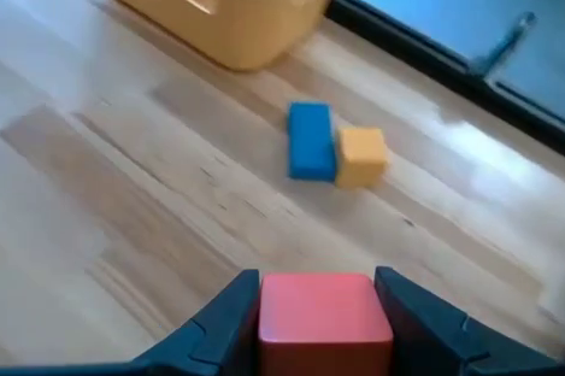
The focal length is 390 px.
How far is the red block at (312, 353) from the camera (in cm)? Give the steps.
Real span ≈ 2.8 cm
Endpoints: (260, 353), (392, 353)
Apparent span = 392 − 260 = 132 px
Distance from the camera = focal length × real span ÷ apparent span = 390 × 2.8 ÷ 132 = 8.3 cm
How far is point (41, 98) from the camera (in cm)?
27.7
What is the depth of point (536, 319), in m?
0.247
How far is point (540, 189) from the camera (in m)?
0.300
